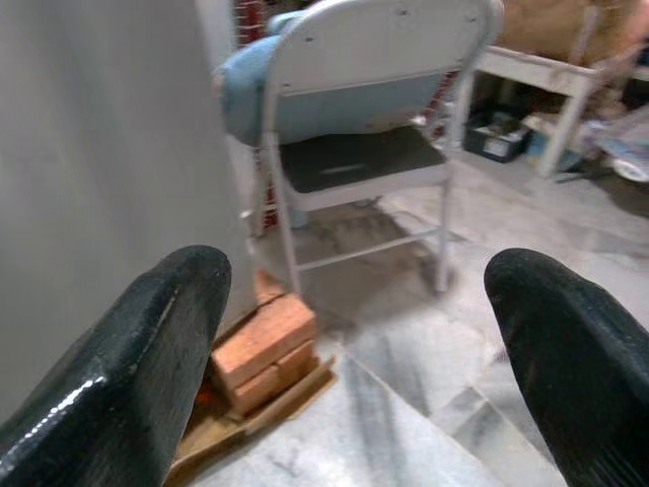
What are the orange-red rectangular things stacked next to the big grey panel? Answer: They are bricks.
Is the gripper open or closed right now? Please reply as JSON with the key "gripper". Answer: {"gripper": "open"}
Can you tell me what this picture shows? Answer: Two black gripper fingers frame a room with a pale tiled floor, a white folding chair, some orange-red bricks beside a grey panel, and a cluttered white table in the background.
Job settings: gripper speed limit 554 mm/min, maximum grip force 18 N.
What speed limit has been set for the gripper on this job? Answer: The gripper speed limit is 554 mm/min.
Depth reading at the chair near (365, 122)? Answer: 90.3 centimetres
